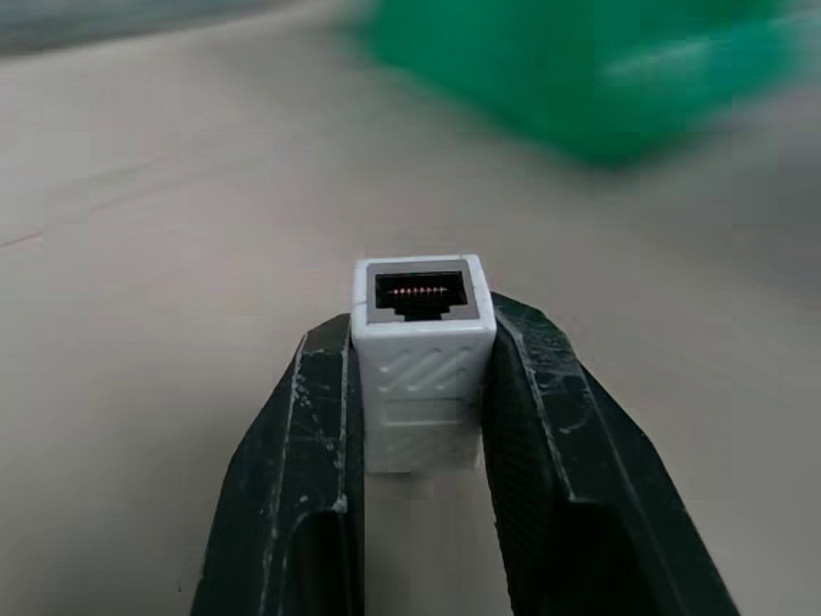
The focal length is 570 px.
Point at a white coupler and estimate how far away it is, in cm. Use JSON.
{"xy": [419, 379], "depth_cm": 8.2}
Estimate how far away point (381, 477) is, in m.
0.09
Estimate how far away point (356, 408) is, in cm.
7.3
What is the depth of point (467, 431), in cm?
8.8
